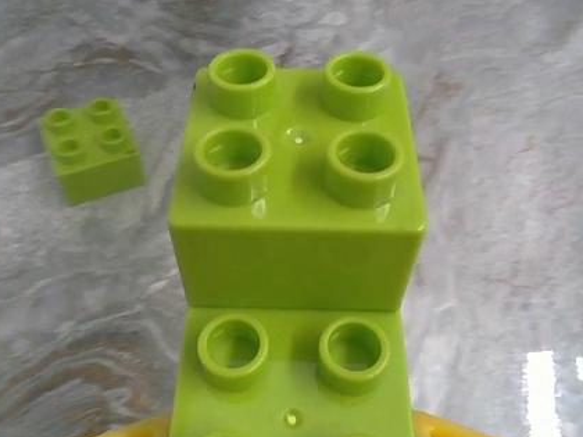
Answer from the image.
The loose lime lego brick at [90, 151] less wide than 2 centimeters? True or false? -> false
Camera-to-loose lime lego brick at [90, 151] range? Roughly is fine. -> I'd say 20 centimeters.
